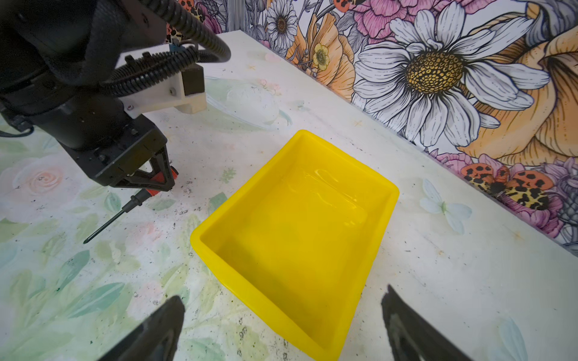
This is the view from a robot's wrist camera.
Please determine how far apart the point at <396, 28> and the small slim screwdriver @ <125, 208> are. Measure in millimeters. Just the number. 580
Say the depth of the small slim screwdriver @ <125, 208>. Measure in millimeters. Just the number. 253
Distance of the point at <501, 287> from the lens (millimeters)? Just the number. 321
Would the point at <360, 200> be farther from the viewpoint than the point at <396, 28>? no
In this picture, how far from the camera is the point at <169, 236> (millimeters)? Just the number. 279
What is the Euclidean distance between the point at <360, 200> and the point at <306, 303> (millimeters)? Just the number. 179
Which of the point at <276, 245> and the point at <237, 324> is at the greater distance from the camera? point at <276, 245>
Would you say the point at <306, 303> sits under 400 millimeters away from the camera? yes
